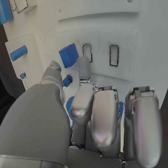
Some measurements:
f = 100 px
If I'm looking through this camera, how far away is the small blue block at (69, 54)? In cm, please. 13.1
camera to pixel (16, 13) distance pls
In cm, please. 16.4
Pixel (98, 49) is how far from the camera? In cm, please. 12.9
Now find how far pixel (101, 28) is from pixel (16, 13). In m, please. 0.179
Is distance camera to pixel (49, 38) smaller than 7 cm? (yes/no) no
